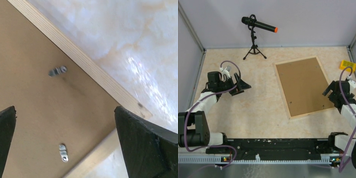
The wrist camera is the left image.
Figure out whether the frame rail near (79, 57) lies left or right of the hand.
right
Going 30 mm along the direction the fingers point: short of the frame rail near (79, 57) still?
yes
